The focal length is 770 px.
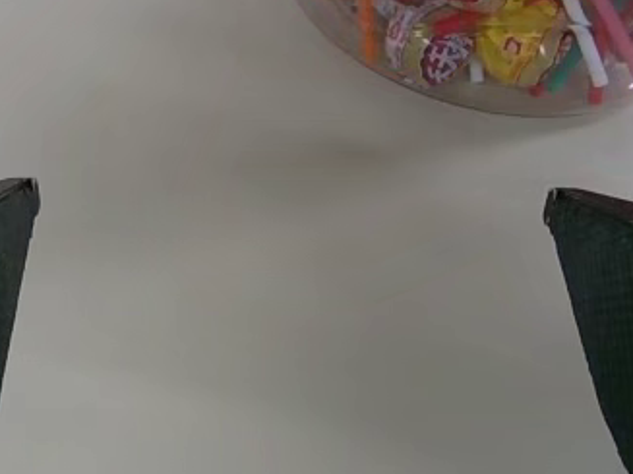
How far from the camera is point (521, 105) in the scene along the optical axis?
0.687ft

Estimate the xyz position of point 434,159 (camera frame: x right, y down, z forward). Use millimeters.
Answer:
(32, -22, 215)

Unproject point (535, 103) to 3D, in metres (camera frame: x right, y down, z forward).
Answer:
(0.058, -0.036, 0.208)

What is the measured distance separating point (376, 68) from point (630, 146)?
0.077 metres

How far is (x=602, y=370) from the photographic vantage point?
93 mm

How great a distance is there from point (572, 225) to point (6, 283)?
0.071m

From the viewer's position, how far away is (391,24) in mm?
199

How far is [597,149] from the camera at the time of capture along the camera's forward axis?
222 millimetres

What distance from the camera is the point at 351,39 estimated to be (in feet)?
0.705

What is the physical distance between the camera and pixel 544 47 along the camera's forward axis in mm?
191

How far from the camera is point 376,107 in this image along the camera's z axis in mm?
222

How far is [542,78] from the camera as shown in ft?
0.656

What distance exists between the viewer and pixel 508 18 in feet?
0.612

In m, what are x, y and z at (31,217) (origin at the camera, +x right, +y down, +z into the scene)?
(-0.037, -0.002, 0.098)
